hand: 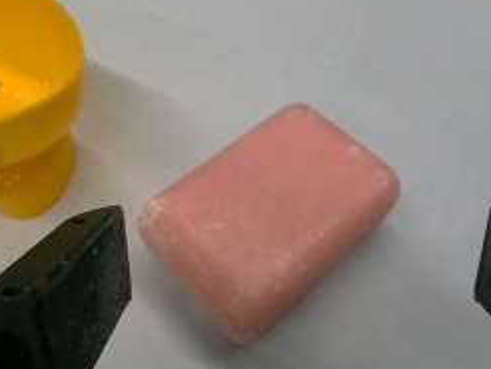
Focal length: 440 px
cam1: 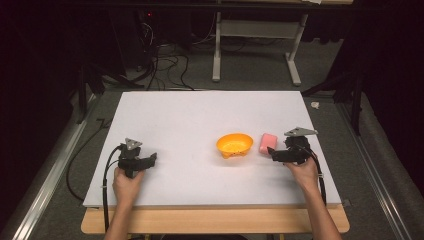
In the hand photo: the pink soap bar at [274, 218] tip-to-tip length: 7.5 centimetres
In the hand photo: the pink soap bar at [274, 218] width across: 5.2 centimetres
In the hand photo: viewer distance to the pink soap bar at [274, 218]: 13.4 centimetres
